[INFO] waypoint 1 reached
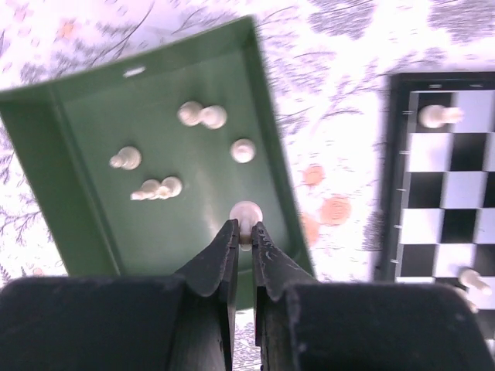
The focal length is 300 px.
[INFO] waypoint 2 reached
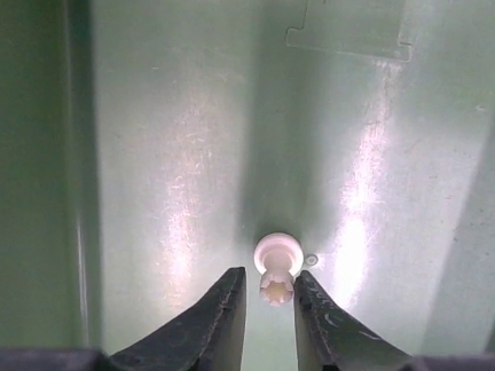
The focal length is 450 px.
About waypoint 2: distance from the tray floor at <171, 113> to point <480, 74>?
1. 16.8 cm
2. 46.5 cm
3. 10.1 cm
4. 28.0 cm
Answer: 3
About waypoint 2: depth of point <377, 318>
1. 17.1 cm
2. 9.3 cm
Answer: 1
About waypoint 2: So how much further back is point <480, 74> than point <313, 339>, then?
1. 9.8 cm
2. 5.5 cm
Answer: 2
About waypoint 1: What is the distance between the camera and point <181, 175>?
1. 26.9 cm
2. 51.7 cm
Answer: 1
